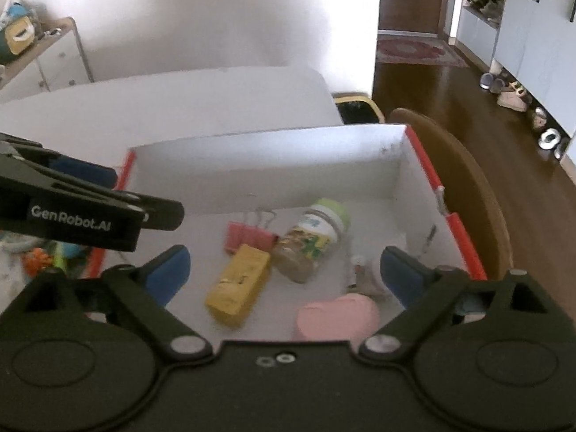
After rotating the photo 90 degrees counterclockwise, is the wooden chair at 466,181 higher or lower than the small white bottle at 357,262? higher
Setting something down next to the small white bottle at 357,262 but not between the pink binder clip at 247,236 and the small white bottle at 357,262, which side of the small white bottle at 357,262 should it go, left or right? right
In a horizontally flipped copy of this photo, which side would the wooden chair at 466,181 be on compared with the pink binder clip at 247,236, left or right? left
